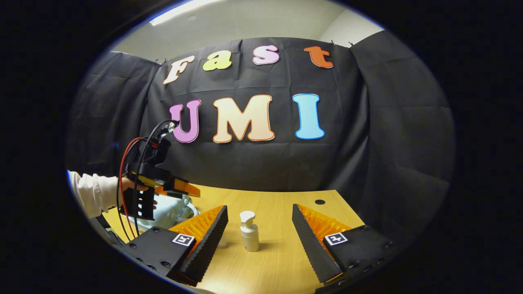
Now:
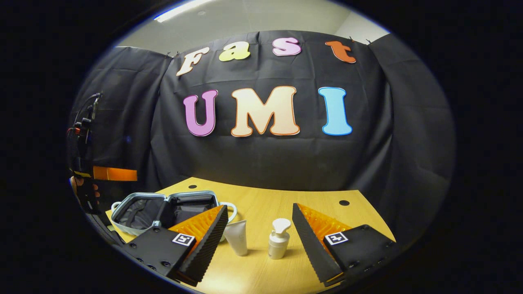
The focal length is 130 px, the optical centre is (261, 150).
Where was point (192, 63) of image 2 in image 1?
[178, 72]
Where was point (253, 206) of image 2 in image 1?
[233, 206]
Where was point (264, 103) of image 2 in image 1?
[242, 111]
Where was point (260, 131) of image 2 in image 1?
[239, 137]
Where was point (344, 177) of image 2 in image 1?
[320, 177]
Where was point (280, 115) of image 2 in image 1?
[257, 122]
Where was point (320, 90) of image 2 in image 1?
[294, 97]
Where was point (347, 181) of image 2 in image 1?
[324, 182]
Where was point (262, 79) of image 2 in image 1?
[241, 88]
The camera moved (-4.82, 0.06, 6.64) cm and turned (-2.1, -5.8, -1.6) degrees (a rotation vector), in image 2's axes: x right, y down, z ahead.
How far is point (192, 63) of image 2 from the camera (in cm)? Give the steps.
Match in image 1: (178, 72)
Lens distortion: too large to triangulate
Estimated depth ~ 79.2 cm
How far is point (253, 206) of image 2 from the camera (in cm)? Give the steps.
Match in image 1: (233, 206)
Lens distortion: too large to triangulate
Estimated depth ~ 55.6 cm
